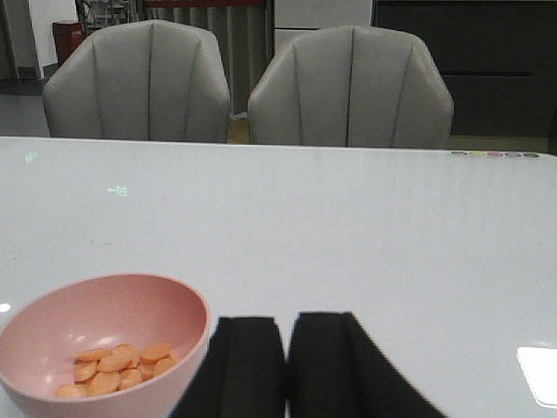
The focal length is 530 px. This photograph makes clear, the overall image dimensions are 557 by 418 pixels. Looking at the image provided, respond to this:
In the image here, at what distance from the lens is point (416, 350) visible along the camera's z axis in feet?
1.355

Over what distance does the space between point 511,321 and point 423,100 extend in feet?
2.635

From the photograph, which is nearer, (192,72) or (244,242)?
(244,242)

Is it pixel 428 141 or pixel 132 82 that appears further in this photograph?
pixel 132 82

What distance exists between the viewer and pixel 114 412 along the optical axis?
294mm

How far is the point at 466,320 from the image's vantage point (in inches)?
17.75

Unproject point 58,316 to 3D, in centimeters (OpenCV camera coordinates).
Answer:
(-15.8, 7.7, 38.1)

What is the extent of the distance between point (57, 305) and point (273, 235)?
0.868ft

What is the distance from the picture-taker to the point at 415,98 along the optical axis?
1.185 m

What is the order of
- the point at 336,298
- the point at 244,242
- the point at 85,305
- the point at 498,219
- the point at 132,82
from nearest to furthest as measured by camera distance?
the point at 85,305, the point at 336,298, the point at 244,242, the point at 498,219, the point at 132,82

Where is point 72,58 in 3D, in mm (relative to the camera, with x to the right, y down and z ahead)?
(-512, -373, 1319)

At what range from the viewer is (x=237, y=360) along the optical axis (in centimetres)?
9.8

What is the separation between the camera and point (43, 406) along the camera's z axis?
29.0 centimetres

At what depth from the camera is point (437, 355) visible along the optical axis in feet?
1.342

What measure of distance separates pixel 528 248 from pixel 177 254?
1.224 feet

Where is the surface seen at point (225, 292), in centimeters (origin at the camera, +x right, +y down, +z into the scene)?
(-4.8, 7.7, 48.6)

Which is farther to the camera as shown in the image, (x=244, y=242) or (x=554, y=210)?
(x=554, y=210)

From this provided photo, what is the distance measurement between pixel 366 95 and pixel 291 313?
2.946 ft

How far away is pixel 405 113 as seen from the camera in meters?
1.208

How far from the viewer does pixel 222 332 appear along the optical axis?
0.357 ft

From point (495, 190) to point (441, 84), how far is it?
50.3 cm

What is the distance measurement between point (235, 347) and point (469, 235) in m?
0.544

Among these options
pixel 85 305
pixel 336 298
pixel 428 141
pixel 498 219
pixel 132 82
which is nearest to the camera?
pixel 85 305
